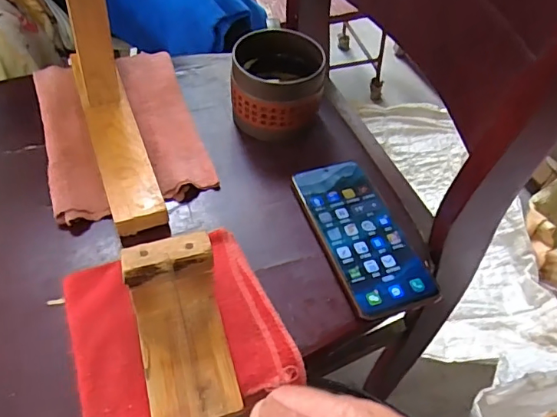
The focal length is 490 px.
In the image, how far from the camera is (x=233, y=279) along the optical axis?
407mm

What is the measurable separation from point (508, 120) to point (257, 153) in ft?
0.831

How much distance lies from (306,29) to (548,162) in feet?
2.160

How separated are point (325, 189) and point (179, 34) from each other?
34.6cm

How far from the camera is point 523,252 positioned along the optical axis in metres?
0.890

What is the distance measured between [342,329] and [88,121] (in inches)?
12.56

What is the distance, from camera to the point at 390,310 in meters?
0.400

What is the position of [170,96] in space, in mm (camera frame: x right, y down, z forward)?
(-121, -125, 549)

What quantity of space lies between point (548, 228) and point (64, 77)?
0.803 metres

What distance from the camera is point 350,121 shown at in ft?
1.858

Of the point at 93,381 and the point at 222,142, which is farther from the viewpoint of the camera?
the point at 222,142

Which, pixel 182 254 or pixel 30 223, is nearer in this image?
pixel 182 254

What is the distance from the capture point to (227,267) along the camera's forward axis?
41.4cm

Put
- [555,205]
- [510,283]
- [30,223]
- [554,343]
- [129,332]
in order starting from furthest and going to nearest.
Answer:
[555,205] > [510,283] > [554,343] > [30,223] > [129,332]

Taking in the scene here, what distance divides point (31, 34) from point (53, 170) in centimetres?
29.8

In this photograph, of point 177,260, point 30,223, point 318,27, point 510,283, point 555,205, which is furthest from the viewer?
point 555,205

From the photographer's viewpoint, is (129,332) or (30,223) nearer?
(129,332)

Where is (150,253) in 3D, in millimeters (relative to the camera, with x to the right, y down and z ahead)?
(-85, 30, 326)

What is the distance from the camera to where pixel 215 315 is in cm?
37.1

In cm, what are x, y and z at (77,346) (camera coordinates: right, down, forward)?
(-14.9, 10.3, 36.4)

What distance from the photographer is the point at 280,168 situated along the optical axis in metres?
0.503

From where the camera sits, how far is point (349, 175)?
0.484 metres

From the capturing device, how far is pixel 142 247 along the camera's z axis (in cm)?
33.1
